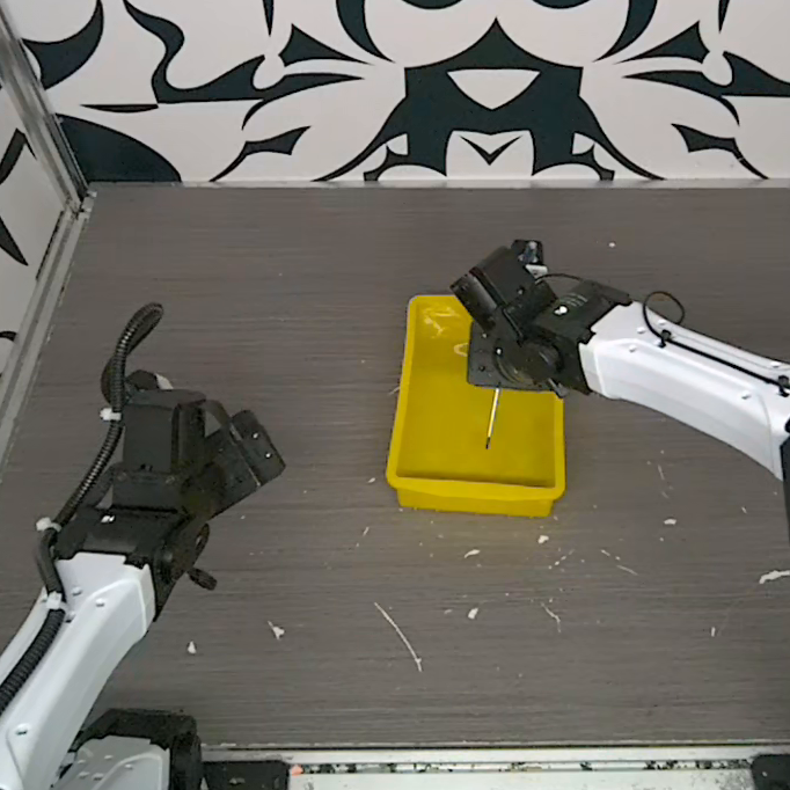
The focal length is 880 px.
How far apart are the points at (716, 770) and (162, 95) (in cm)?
100.6
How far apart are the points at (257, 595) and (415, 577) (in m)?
0.159
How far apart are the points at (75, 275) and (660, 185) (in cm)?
82.7
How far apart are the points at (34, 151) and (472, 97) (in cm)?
59.7
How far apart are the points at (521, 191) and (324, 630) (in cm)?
64.7
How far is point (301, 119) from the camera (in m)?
1.201
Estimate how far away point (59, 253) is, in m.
1.229
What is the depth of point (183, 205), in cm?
126.9
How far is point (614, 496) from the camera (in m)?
0.959
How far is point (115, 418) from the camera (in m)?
0.659
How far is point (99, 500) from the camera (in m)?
0.659
